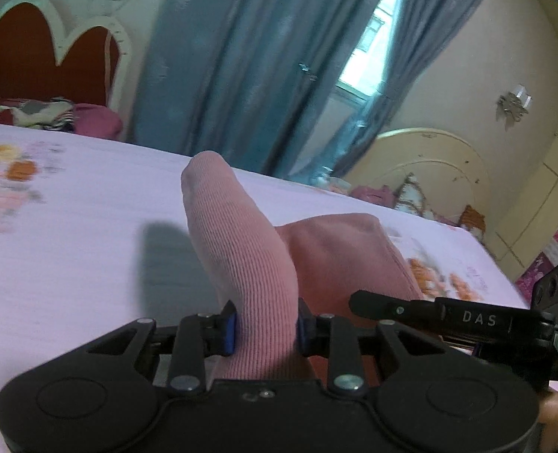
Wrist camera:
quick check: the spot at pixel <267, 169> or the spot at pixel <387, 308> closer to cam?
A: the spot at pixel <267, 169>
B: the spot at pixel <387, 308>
B
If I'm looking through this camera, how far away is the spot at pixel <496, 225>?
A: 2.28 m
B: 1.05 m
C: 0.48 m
A
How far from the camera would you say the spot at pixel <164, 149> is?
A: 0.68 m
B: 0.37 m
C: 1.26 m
C
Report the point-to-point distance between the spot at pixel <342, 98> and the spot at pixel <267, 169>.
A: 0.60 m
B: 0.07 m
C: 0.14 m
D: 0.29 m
A
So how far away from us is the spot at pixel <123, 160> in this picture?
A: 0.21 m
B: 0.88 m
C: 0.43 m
C
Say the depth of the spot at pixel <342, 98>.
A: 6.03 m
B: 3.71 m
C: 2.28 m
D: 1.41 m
D
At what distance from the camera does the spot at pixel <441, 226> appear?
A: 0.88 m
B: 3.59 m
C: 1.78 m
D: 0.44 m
A
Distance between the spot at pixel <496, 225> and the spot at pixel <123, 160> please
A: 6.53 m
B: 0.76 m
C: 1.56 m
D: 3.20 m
D
